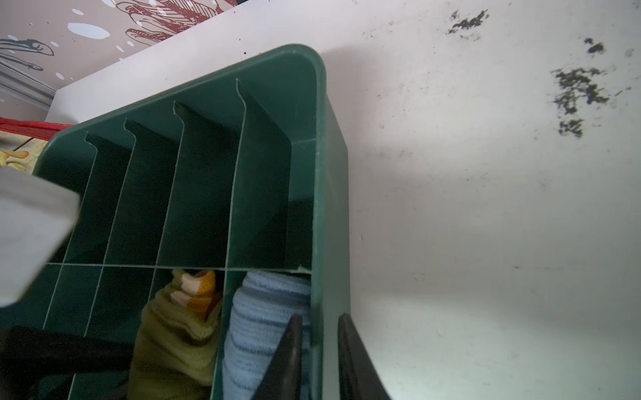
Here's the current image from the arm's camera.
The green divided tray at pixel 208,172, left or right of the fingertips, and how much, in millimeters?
Left by 91 millimeters

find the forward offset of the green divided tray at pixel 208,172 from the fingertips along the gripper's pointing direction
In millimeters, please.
Around 117 millimeters

